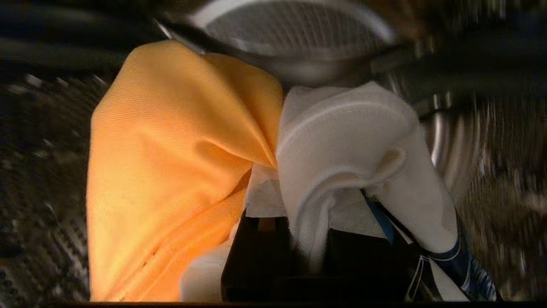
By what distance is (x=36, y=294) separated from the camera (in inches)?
12.05
